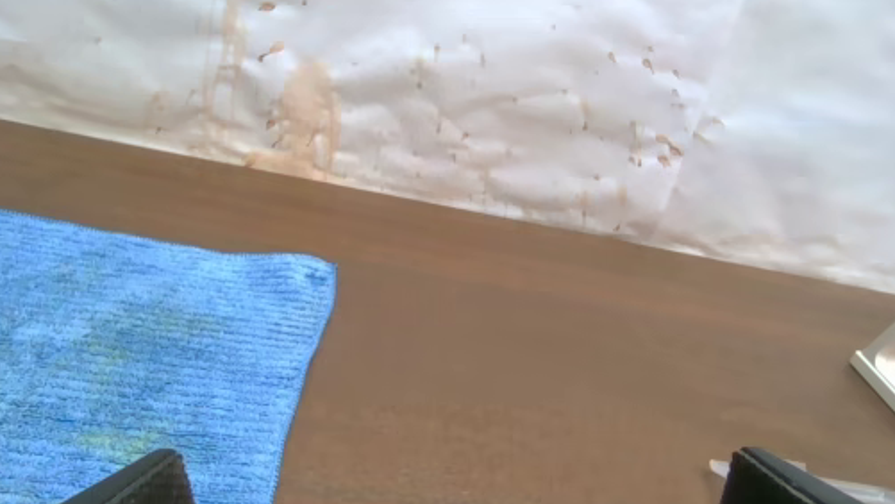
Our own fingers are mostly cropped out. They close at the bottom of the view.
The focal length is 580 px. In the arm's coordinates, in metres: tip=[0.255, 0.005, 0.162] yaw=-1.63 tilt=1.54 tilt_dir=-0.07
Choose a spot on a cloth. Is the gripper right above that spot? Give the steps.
Cloth: at (63, 378)
Going straight down, the gripper lands: below the picture
Offset right in the picture ≈ -0.185 m
Offset up in the picture ≈ 0.165 m
Picture right, in the arm's axes = (cos(yaw), sin(yaw)) = (cos(-1.63), sin(-1.63)) = (-0.059, -0.998)
Picture up, in the arm's axes = (-sin(yaw), cos(yaw)) = (0.998, -0.059)
Move = offset right · picture right + offset up · picture up = -0.185 · (-0.059, -0.998) + 0.165 · (0.998, -0.059) = (0.176, 0.175) m
Target = tip + move = (0.255, 0.005) + (0.176, 0.175) = (0.431, 0.180) m
Length of the move = √(0.176² + 0.175²) = 0.248 m
Lined up (within 0.02 m)? 0.248 ≥ 0.02, so no
